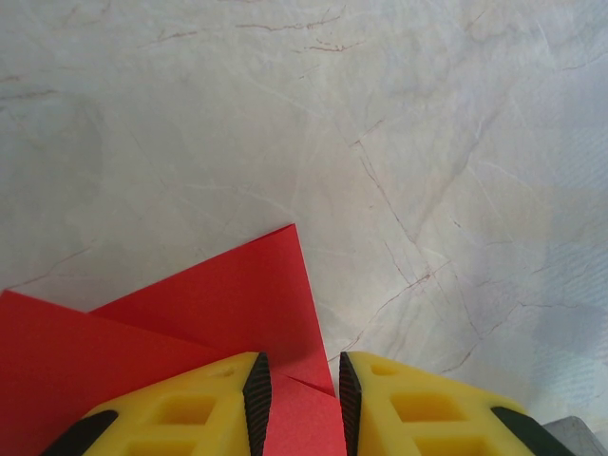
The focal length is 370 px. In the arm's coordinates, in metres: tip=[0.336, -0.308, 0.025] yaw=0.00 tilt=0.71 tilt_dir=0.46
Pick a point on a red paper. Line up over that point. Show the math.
Red paper: at (241, 301)
Where the gripper would land: (287, 361)
Error right in the picture ≈ -0.013 m
Error up in the picture ≈ 0.020 m
Picture right, in the arm's axes = (cos(yaw), sin(yaw)) = (cos(0.00), sin(0.00)) = (1.000, 0.000)
Picture up, in the arm's axes = (-sin(yaw), cos(yaw)) = (0.000, 1.000)
Move = error right * picture right + error up * picture up = -0.013 * (1.000, 0.000) + 0.020 * (0.000, 1.000) = (-0.013, 0.020) m
Goal = tip + move = (0.336, -0.308) + (-0.013, 0.020) = (0.323, -0.288) m
Distance to move = sqrt((-0.013)^2 + 0.020^2) = 0.024 m
Lined up already (within 0.02 m)? 0.024 >= 0.02, so no
